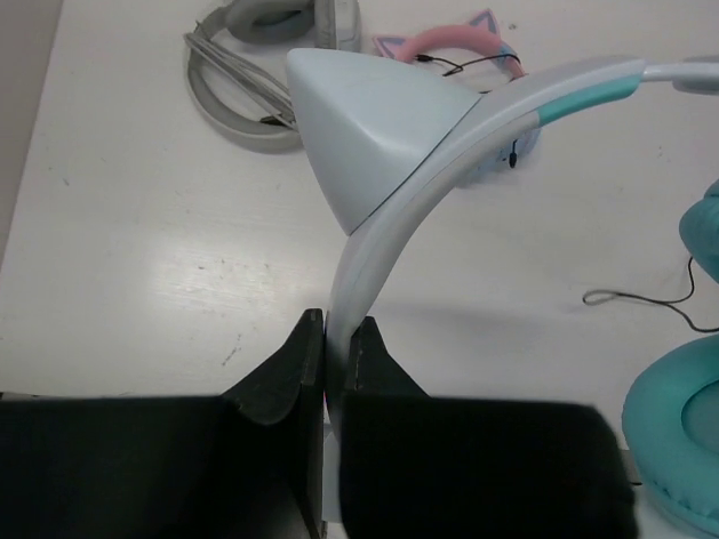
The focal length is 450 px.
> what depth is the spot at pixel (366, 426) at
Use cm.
3.3 centimeters
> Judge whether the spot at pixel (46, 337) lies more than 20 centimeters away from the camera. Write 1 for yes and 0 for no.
1
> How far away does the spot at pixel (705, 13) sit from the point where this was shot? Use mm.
662 millimeters
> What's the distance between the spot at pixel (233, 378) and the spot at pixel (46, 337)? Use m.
0.209 meters
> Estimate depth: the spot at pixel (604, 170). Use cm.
60.6 centimeters
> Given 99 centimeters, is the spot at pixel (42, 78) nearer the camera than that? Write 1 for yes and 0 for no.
1
